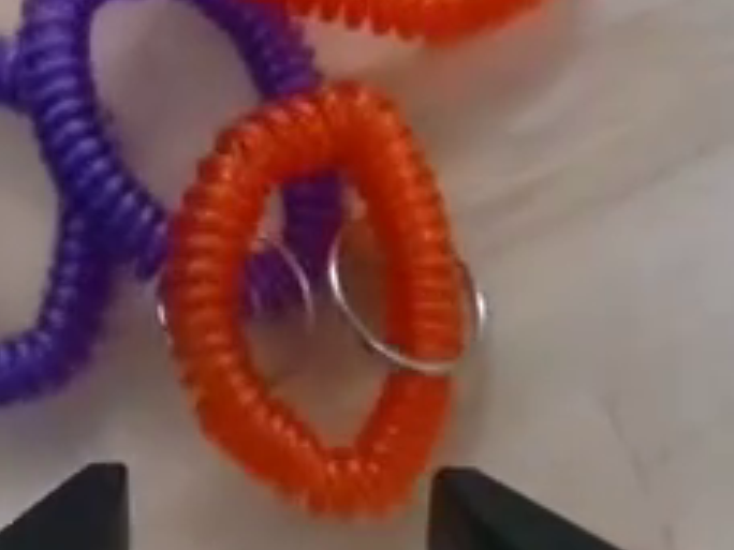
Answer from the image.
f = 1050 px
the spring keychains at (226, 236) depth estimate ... 13.8 centimetres
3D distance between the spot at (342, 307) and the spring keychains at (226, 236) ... 2.3 centimetres
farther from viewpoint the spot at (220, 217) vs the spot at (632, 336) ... the spot at (632, 336)
